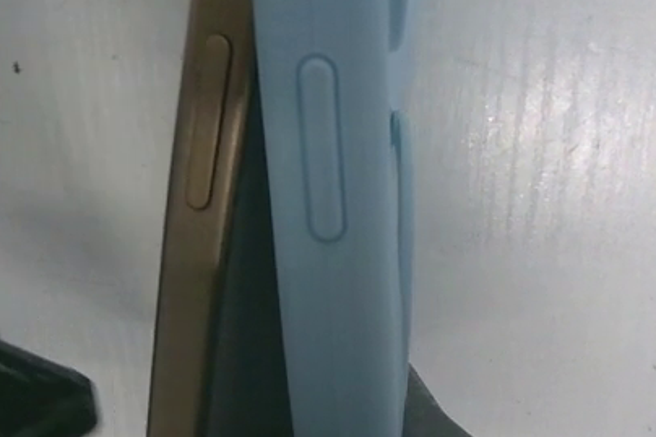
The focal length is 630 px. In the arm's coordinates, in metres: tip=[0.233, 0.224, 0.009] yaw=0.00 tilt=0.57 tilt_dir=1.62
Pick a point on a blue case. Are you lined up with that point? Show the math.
Blue case: at (332, 276)
Spot straight below the gripper: (372, 373)
Gap right in the picture ≈ 0.000 m
Gap up in the picture ≈ 0.044 m
Picture right, in the arm's axes = (cos(yaw), sin(yaw)) = (cos(0.00), sin(0.00)) = (1.000, 0.000)
Picture up, in the arm's axes = (-sin(yaw), cos(yaw)) = (0.000, 1.000)
Move = gap right × picture right + gap up × picture up = 0.000 × (1.000, 0.000) + 0.044 × (0.000, 1.000) = (0.000, 0.044) m
Goal = tip + move = (0.233, 0.224) + (0.000, 0.044) = (0.233, 0.268) m
Length of the move = √(0.000² + 0.044²) = 0.044 m
Lined up (within 0.02 m)? 0.044 ≥ 0.02, so no
